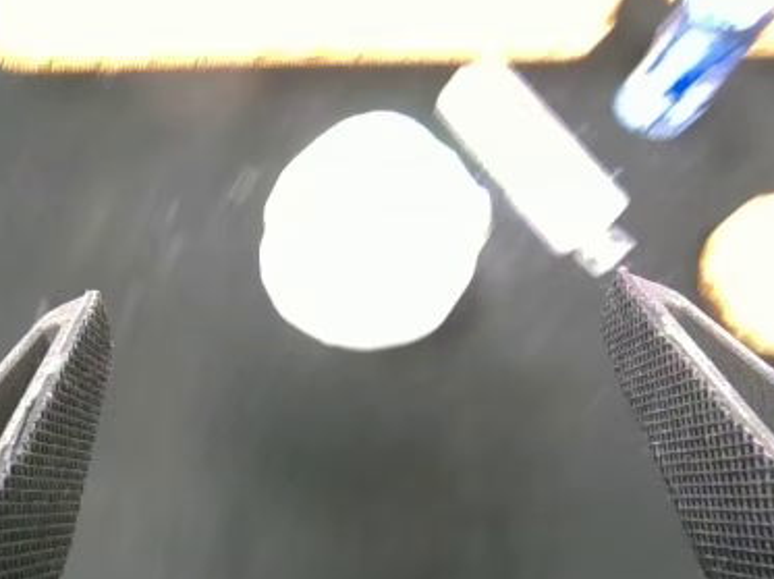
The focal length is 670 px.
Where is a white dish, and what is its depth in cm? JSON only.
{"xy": [374, 227], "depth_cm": 33.7}
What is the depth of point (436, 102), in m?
0.41
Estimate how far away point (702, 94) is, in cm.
39.6
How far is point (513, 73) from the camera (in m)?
0.43
